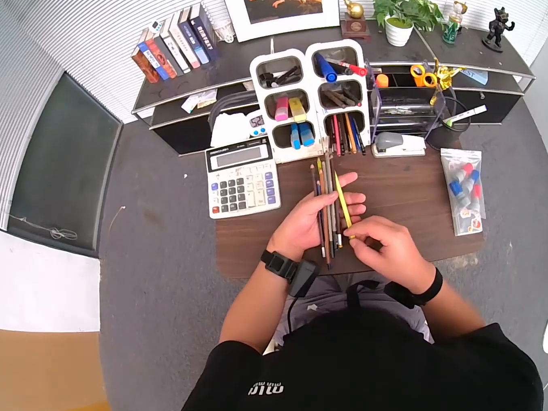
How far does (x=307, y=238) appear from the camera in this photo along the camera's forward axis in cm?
44.6

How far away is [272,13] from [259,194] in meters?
0.945

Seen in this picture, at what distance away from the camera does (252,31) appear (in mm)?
974

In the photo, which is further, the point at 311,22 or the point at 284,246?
the point at 311,22

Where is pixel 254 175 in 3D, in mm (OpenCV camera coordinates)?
(-41, -64, 532)

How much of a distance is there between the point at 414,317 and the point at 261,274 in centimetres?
42.1

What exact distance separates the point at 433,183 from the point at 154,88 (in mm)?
1316

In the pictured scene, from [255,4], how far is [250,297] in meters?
1.138

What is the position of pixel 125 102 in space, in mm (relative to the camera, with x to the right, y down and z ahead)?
(-1152, -763, 1548)

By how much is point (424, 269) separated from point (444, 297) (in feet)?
0.217

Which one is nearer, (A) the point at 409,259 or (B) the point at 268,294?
(A) the point at 409,259

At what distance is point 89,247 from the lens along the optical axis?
1.449m

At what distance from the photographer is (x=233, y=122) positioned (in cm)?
59.4

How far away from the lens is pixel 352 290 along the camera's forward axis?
1.878 feet

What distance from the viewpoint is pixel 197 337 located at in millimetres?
1160

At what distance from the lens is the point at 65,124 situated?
1345 millimetres

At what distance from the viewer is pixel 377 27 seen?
869 mm

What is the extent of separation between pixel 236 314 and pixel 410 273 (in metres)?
0.294

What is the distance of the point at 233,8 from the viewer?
2.814ft

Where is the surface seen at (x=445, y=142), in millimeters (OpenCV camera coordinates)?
(376, -134, 444)

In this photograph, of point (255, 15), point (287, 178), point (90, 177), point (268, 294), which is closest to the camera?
point (268, 294)

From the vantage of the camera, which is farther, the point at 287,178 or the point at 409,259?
the point at 287,178

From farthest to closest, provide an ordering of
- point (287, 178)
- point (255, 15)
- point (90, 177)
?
point (90, 177), point (255, 15), point (287, 178)
